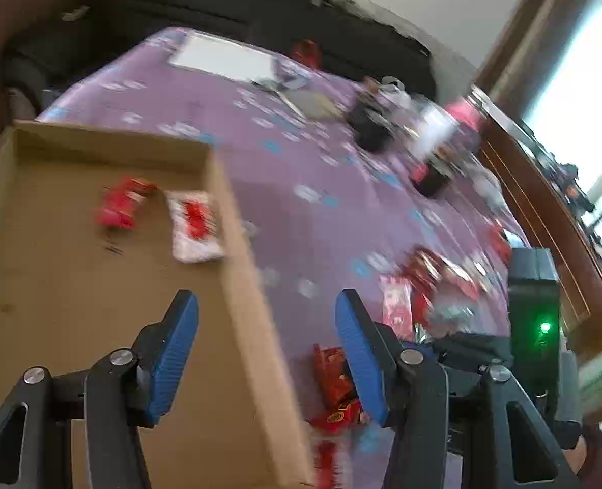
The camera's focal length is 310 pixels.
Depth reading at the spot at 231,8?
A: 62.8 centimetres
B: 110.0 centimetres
B
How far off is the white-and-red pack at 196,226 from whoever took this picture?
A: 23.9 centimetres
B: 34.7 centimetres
A
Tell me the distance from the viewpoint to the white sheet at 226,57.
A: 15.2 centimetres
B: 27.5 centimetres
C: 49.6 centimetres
C
